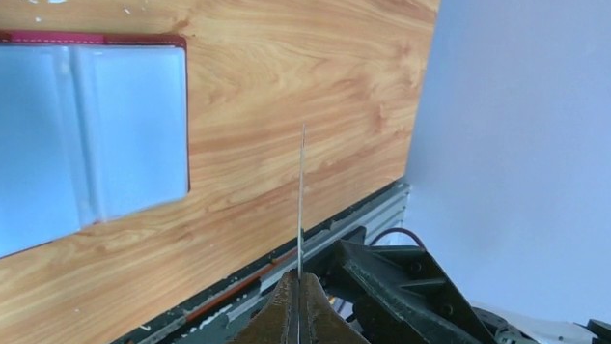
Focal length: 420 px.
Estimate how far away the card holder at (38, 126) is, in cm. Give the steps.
Physical size ~ 10.2 cm
Opposite edges: (37, 33), (37, 244)
Apparent size = 244 - 33 = 211 px
Depth = focal length * physical size / apparent size = 420 * 10.2 / 211 = 20.3 cm
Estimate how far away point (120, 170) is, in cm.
24.2
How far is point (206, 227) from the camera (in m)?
0.337
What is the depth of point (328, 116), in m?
0.450
